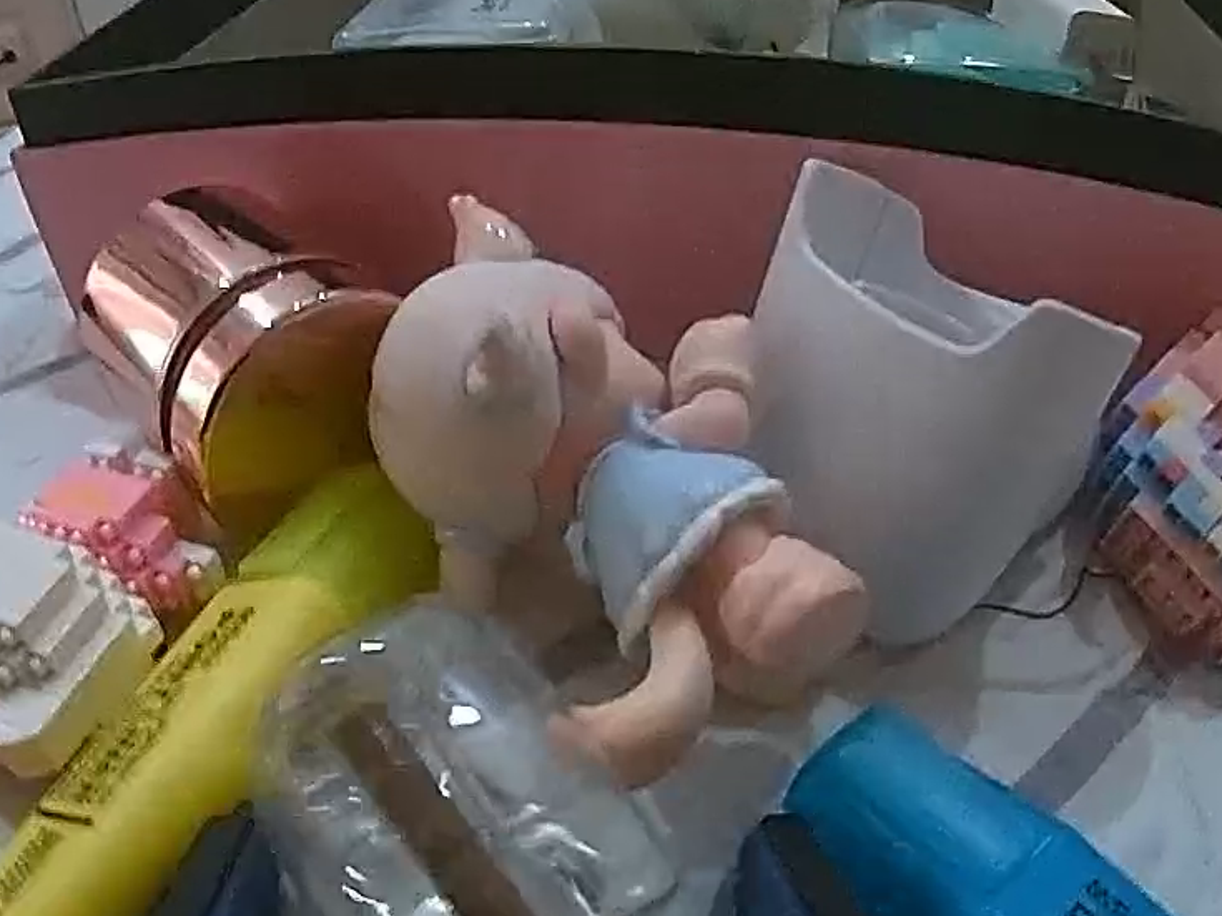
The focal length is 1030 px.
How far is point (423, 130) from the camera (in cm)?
15.9
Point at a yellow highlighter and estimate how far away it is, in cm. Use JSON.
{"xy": [90, 856], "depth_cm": 10.2}
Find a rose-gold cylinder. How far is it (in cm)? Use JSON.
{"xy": [238, 339], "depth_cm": 13.9}
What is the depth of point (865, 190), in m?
0.134
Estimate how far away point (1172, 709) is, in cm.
12.2
